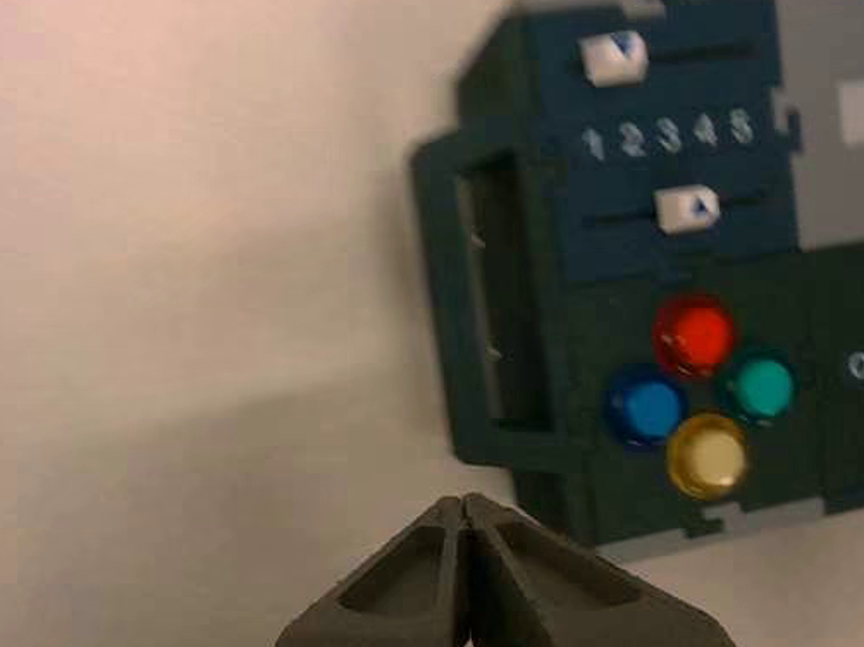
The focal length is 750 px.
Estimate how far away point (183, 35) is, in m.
0.320
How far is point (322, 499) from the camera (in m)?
0.348
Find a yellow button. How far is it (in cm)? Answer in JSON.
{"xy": [708, 455], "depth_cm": 28.3}
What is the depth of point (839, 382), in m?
0.298
